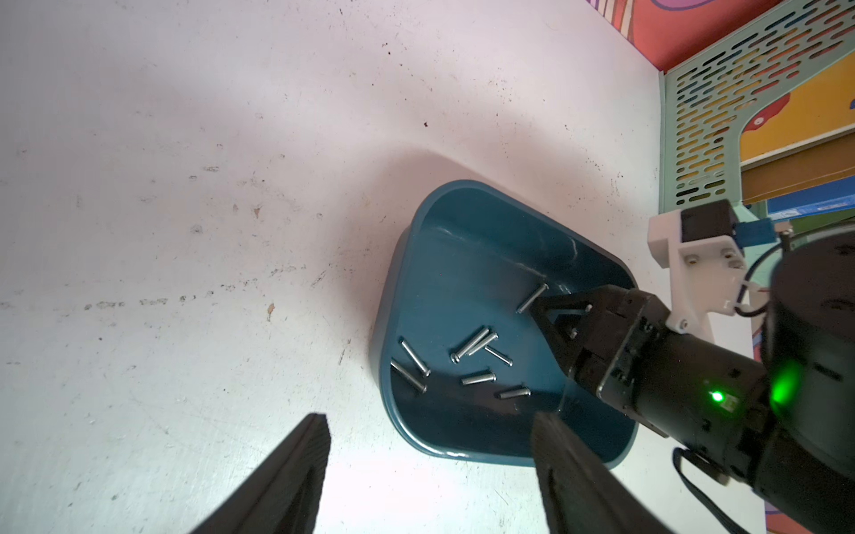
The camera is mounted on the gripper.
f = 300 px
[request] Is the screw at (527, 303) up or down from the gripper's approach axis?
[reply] down
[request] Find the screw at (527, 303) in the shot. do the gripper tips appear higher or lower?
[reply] Lower
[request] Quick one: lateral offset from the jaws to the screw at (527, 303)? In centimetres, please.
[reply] 9.8 right
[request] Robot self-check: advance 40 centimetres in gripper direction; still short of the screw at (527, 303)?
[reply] No
